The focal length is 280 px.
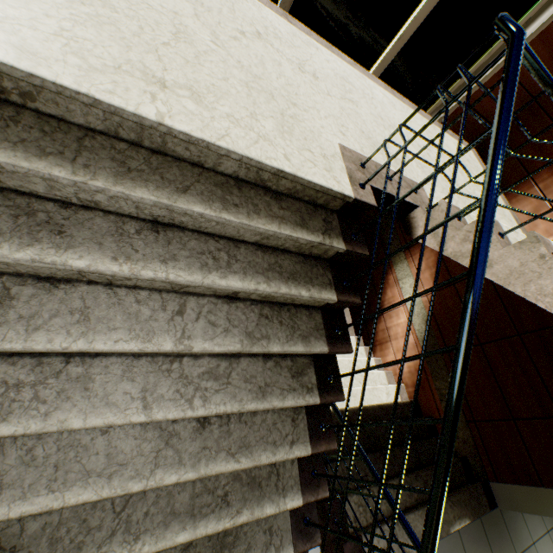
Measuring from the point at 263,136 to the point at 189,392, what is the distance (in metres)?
1.47

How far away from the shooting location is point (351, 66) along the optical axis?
3.11 meters

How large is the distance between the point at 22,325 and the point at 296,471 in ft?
5.89

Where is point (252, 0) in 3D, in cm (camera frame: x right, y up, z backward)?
(-21, 248, -248)

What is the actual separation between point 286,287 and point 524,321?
3920 millimetres

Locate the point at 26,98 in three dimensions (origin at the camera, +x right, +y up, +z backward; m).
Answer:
(-1.00, 0.71, -1.10)

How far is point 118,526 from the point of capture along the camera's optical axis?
1.35m

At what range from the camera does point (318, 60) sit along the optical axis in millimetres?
2646

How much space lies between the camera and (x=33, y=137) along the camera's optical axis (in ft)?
3.58

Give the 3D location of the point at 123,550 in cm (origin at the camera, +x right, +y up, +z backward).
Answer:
(-73, -131, -132)

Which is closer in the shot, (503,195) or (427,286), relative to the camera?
(503,195)

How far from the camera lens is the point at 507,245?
1.85 m

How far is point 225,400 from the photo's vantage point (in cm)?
152

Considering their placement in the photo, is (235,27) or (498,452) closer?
(235,27)

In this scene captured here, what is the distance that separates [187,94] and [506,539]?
5806mm

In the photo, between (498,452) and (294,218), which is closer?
(294,218)

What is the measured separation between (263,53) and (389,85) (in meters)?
2.47

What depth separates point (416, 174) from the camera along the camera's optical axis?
260 centimetres

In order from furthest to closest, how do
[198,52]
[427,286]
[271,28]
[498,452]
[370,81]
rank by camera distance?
1. [427,286]
2. [498,452]
3. [370,81]
4. [271,28]
5. [198,52]

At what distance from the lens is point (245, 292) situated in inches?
59.8

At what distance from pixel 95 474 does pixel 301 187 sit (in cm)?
181

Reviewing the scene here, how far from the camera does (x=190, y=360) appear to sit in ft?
4.99

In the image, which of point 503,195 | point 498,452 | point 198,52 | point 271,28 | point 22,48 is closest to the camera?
point 22,48
